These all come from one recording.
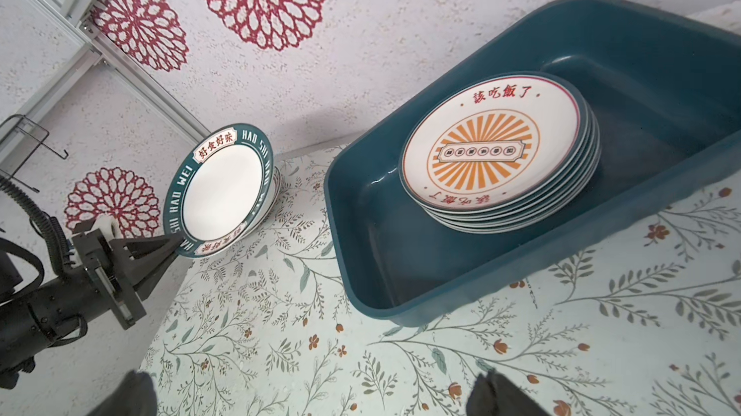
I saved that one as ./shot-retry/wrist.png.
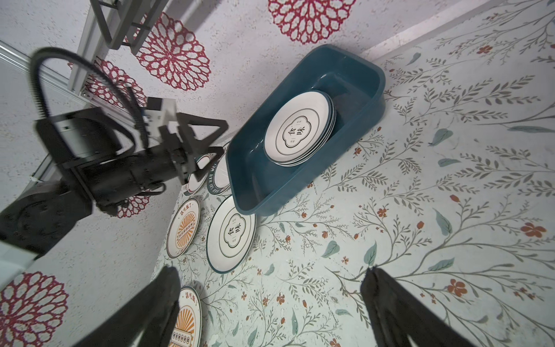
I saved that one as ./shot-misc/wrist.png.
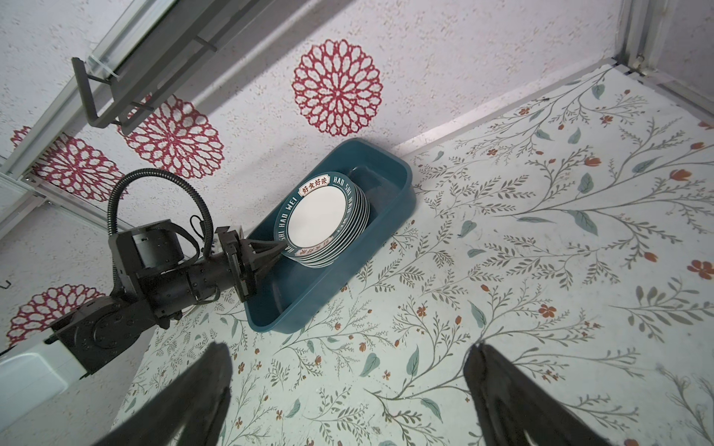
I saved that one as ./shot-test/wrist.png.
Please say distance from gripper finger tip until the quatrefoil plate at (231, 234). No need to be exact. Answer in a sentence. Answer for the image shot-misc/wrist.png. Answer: The distance separating the quatrefoil plate at (231, 234) from the fingertips is 41 cm.
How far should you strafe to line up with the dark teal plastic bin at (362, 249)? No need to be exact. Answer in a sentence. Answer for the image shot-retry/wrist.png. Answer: For the fingers to line up with the dark teal plastic bin at (362, 249), the hand should shift 5 cm to the right.
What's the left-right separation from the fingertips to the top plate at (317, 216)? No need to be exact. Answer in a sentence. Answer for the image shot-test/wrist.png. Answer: Relative to the jaws, the side-to-side position of the top plate at (317, 216) is 7 cm to the left.
